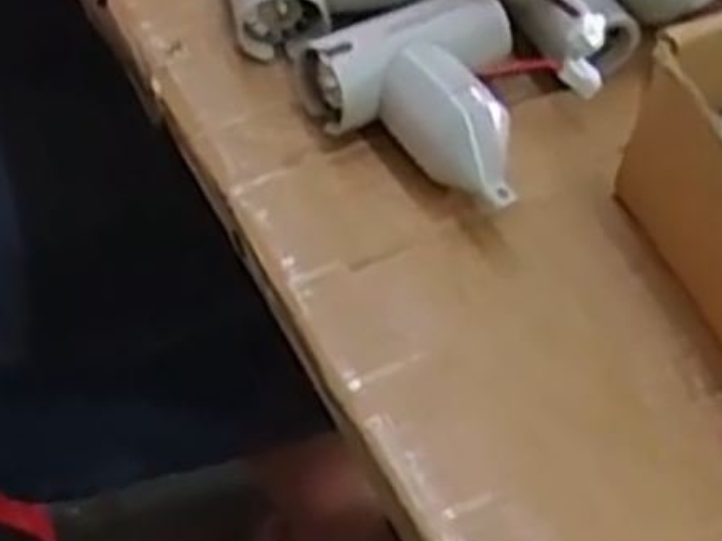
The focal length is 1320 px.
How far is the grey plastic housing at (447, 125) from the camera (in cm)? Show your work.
Edges: (390, 59), (514, 200)
Physical size ~ 6.6 cm
Size in the image = sqrt((514 - 390)**2 + (200 - 59)**2) = 188 px
Distance from the camera = focal length * physical size / size in the image = 1320 * 6.6 / 188 = 46.3 cm
